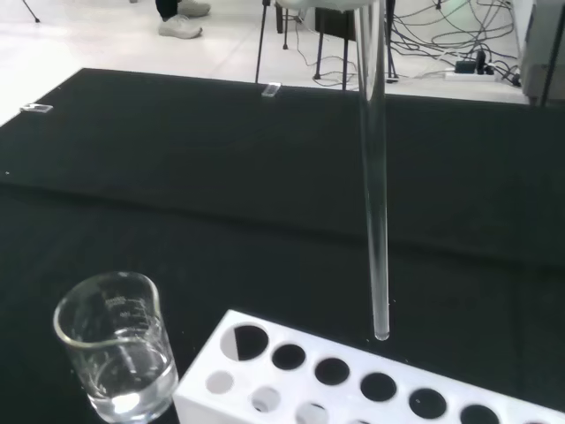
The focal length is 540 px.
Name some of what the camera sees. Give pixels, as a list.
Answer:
- rod (377, 195)

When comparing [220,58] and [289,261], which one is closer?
[289,261]

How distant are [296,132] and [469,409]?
0.485 meters

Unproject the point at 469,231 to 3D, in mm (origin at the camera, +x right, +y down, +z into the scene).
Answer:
(189, 20, 558)

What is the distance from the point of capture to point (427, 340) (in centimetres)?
45.2

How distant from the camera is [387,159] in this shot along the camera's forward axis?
2.207 feet

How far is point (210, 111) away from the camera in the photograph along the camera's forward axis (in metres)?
0.789

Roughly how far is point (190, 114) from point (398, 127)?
29.7cm

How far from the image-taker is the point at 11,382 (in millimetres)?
437

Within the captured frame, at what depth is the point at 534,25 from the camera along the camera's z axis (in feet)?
7.068

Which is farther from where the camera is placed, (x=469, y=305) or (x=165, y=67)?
(x=165, y=67)

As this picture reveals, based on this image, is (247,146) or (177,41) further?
(177,41)

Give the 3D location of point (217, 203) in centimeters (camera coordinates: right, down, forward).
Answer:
(-7.7, -1.1, 61.3)

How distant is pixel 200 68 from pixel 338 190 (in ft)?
7.142

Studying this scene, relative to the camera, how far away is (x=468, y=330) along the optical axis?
1.503ft

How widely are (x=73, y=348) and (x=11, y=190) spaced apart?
37.4cm

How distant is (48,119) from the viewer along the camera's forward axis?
31.02 inches

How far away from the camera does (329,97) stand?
2.655ft
